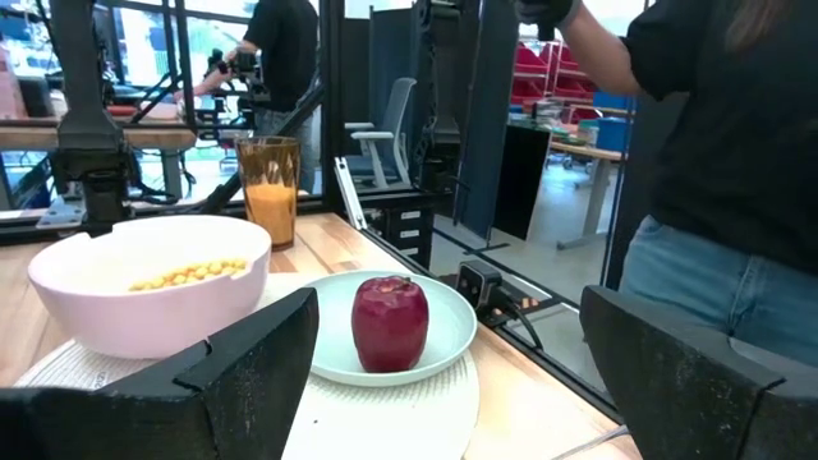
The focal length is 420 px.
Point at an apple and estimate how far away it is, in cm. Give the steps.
Pixel: (390, 307)
Opposite edges: (390, 277), (390, 372)
Apparent size = 372 - 277 = 95 px
Actual size ≈ 8.0 cm
Distance = focal length · actual size / apparent size = 420 · 8.0 / 95 = 35.4 cm
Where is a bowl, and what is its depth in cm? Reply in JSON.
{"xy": [143, 325], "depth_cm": 31.2}
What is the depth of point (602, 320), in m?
0.096
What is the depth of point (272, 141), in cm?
58.5
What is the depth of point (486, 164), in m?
3.384
